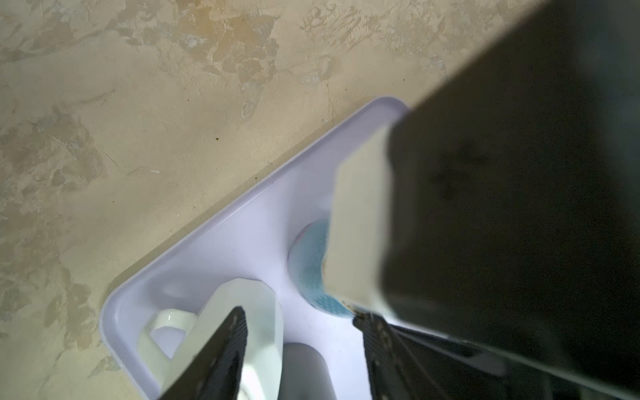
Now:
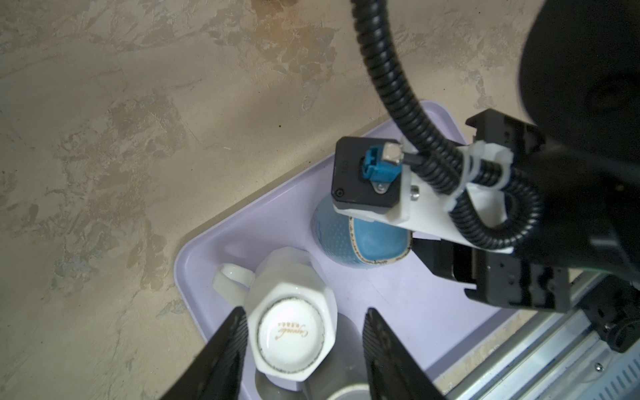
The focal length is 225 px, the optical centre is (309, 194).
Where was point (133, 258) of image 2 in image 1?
[51, 315]
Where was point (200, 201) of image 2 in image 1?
[128, 238]
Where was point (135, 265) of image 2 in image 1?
[55, 323]
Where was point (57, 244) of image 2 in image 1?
out of view
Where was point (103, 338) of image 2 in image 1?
out of view
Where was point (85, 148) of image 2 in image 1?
out of view
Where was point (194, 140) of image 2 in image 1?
[113, 166]
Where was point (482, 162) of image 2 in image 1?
moved
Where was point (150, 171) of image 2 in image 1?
[60, 209]
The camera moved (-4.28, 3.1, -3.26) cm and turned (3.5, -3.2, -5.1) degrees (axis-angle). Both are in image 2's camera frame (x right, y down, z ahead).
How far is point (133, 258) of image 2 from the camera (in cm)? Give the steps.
Same point in image 1: (51, 315)
Lens distortion: small, but non-square pixels can throw off triangulation
Depth ≈ 24.9 cm
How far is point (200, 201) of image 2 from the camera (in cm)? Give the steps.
Same point in image 1: (128, 238)
Lens distortion: small
With the camera's turn undone = (128, 238) rotated by (-3.5, 3.2, 5.1) degrees = (142, 235)
Disparity in x = 142 - 200 = -58 px
Pixels from centre = 142 - 309 = -167 px
Depth = (focal length × move right - pixels from centre × move ahead) / disparity = (225 × (-4.28) - (-167) × (-3.26)) / (-58) = (-963 - 544.42) / (-58) = -1507.42 / (-58) = 26.0 cm
